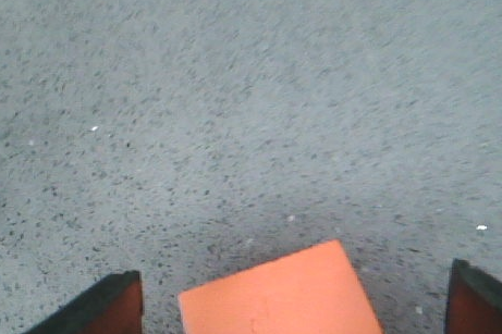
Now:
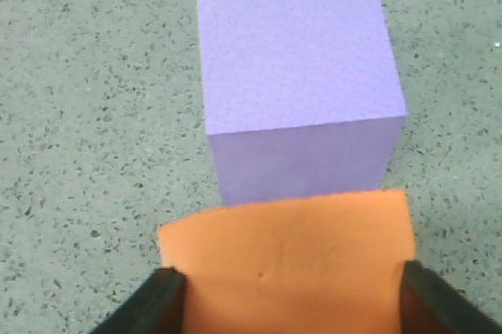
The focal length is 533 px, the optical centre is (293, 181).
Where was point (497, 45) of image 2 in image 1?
[91, 128]
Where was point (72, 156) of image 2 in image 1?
out of view
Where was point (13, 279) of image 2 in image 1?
out of view
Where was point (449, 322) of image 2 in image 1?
on the gripper
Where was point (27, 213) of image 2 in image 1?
out of view
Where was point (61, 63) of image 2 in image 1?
out of view
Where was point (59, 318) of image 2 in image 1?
out of view
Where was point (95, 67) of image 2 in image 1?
out of view
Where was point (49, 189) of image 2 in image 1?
out of view
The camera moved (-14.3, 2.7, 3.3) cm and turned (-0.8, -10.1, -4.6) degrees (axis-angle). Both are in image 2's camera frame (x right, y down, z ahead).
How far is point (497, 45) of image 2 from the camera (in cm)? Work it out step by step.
Match in image 1: (91, 128)
Lens distortion: small
With the camera's turn undone = (91, 128) rotated by (0.8, 10.1, 4.6) degrees = (197, 112)
Shift in x = 197 - 497 = -300 px
Pixels from centre = 197 - 293 = -96 px
Depth = (focal length × move right - pixels from centre × move ahead) / shift = (533 × (-14.3) - (-96) × 3.3) / (-300) = (-7621.9 - (-316.8)) / (-300) = -7305.1 / (-300) = 24.4 cm
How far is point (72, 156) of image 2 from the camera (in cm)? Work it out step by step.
Match in image 1: out of view, so can't triangulate
Estimated depth ≈ 21.9 cm
